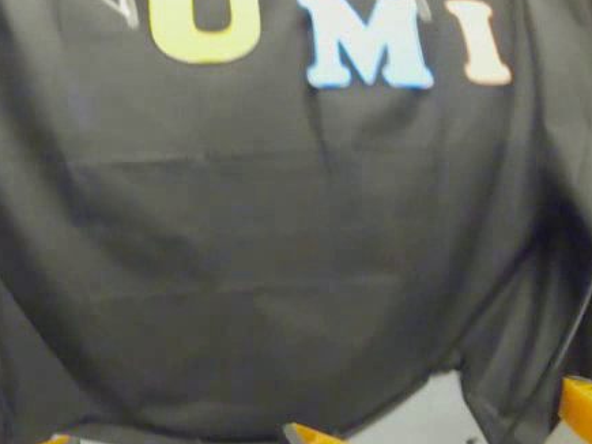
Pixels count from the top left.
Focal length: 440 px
the spot at pixel <67, 383> camera distance (m) = 1.06
the spot at pixel <22, 282> depth from viewpoint (m) = 0.96
the spot at pixel <135, 407> camera depth (m) = 1.15
farther from viewpoint the spot at pixel <456, 298> vs the spot at pixel <128, 78> = spot at pixel <456, 298>
